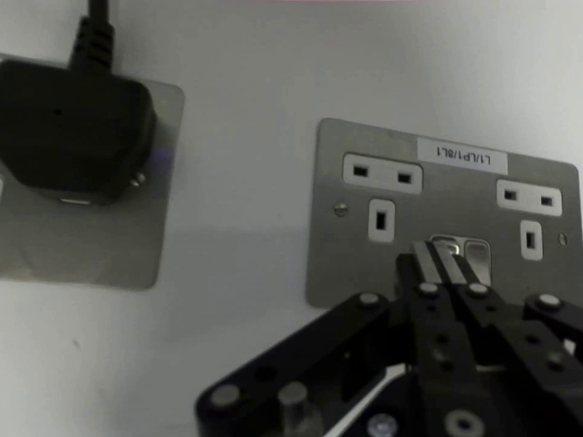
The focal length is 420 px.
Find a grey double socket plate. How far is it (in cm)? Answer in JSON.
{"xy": [451, 209], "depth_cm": 20.2}
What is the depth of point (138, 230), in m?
0.163
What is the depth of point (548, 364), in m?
0.088
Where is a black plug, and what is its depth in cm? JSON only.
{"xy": [68, 130], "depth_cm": 14.2}
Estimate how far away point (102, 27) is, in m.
0.160
